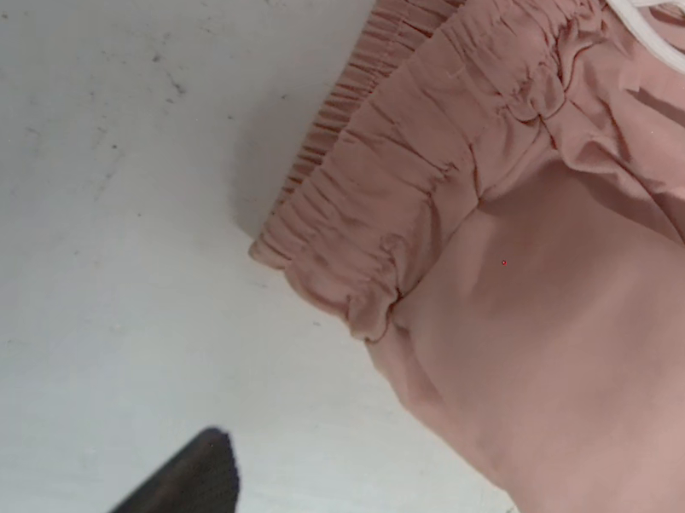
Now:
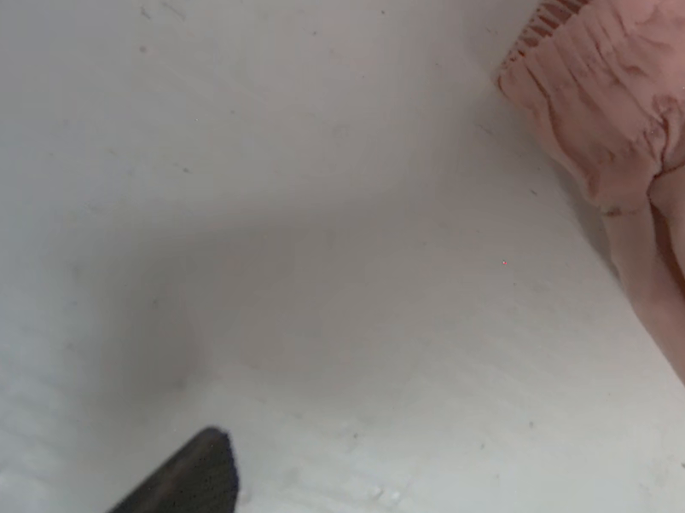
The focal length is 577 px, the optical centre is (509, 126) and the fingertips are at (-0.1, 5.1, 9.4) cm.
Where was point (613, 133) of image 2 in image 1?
[348, 279]
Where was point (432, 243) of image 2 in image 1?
[225, 395]
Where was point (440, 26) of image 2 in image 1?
[199, 210]
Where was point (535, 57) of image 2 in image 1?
[269, 229]
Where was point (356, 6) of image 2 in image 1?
[113, 218]
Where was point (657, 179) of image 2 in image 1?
[394, 306]
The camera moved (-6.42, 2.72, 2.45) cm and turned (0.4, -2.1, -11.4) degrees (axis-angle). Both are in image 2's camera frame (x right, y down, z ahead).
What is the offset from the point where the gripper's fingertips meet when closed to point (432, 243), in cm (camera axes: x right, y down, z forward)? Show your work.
Same point in image 1: (225, 395)
Lens distortion: small
Without the rotation = (225, 395) rotated by (-0.4, 2.1, 11.4) degrees = (203, 336)
Disparity in x = 203 − 432 = -229 px
Pixels from centre = 203 − 509 = -306 px
Depth = (focal length × move right − pixels from centre × move ahead) / disparity = (577 × (-6.42) − (-306) × 2.45) / (-229) = (-3704.34 − (-749.7)) / (-229) = -2954.64 / (-229) = 12.9 cm
Right of the camera ≈ -1.7 cm
Down from the camera ≈ 2.4 cm
Offset = (right, down, depth) − fingertips = (-1.7, 2.4, 12.9) − (-0.1, 5.1, 9.4) = (-1.6, -2.7, 3.5) cm
Would closing now pinch that exact spot? no
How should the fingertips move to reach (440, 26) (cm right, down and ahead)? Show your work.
Same point in image 1: (199, 210)
Lens distortion: small
Without the rotation = (199, 210) rotated by (-0.4, 2.1, 11.4) degrees = (215, 153)
Disparity in x = 215 − 440 = -225 px
Pixels from centre = 215 − 509 = -294 px
Depth = (focal length × move right − pixels from centre × move ahead) / disparity = (577 × (-6.42) − (-294) × 2.45) / (-225) = (-3704.34 − (-720.3)) / (-225) = -2984.04 / (-225) = 13.3 cm
Right of the camera ≈ -1.6 cm
Down from the camera ≈ -2.1 cm
Offset = (right, down, depth) − fingertips = (-1.6, -2.1, 13.3) − (-0.1, 5.1, 9.4) = (-1.5, -7.2, 3.9) cm
Would closing now pinch that exact spot? no
